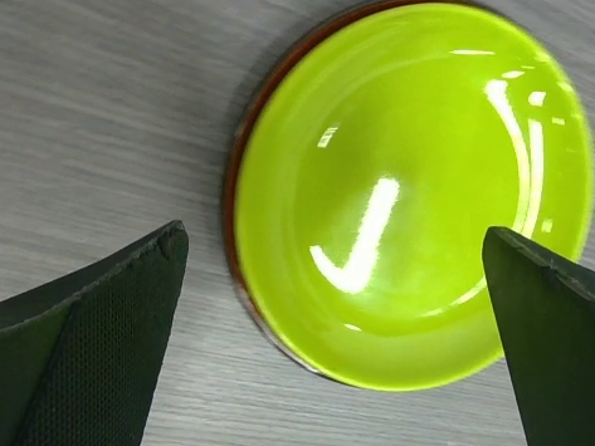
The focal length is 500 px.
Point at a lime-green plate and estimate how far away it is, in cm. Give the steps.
Position in the image: (418, 125)
Opposite edges: (282, 348), (526, 34)
Span in the image = sqrt((526 - 282)^2 + (348 - 34)^2) = 398 px
Actual span ≈ 15.0 cm
Distance from the camera = focal length * actual span / span in the image = 500 * 15.0 / 398 = 18.8 cm
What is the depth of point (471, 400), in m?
0.240
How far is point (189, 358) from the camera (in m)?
0.191
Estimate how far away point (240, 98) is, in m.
0.182
